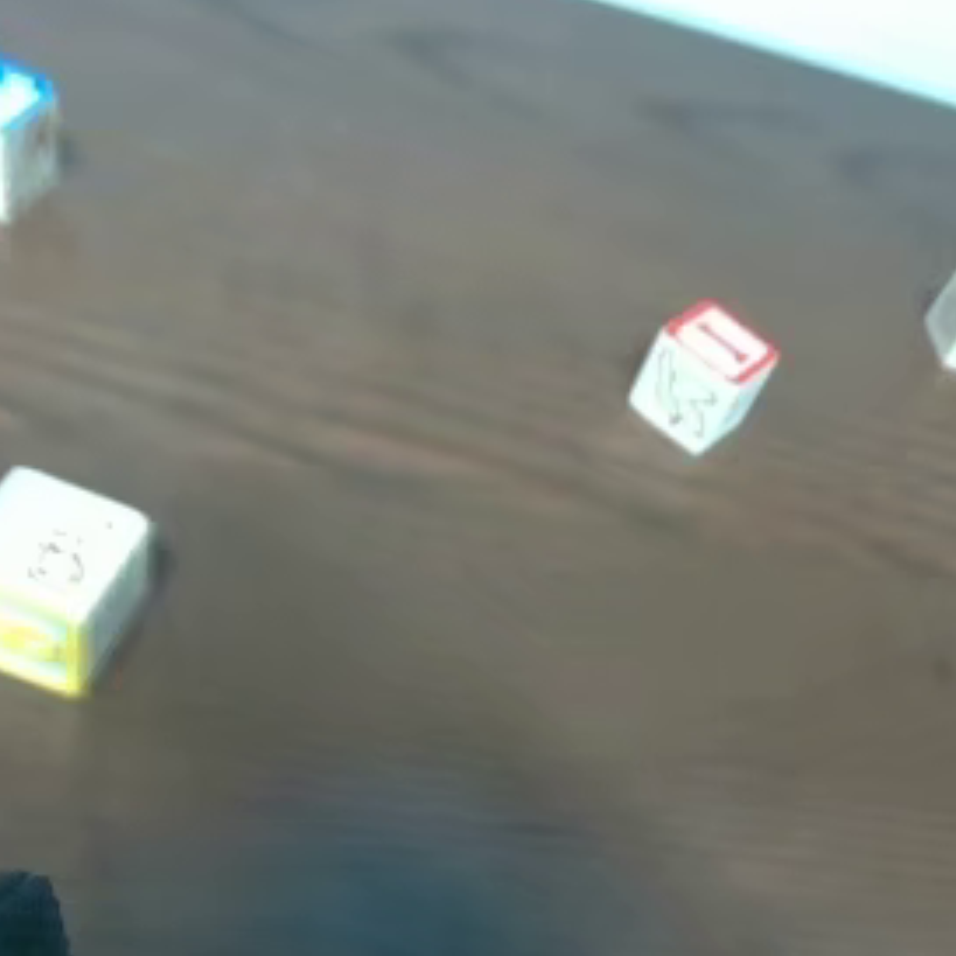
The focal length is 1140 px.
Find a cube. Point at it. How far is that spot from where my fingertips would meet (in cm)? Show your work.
Where the fingertips would meet: pixel (568, 939), depth ≈ 9.5 cm
Cube: pixel (47, 558), depth ≈ 22.6 cm
Ahead = object depth − fingertip depth = 22.6 − 9.5 = 13.1 cm
Right of the fingertips ≈ -10.5 cm
Down from the fingertips ≈ -2.9 cm
Distance = √(ahead² + right² + down²) = √(13.1² + (-10.5)² + (-2.9)²) = 17.0 cm
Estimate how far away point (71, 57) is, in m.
0.387
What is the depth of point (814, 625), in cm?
32.6
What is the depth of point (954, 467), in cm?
39.8
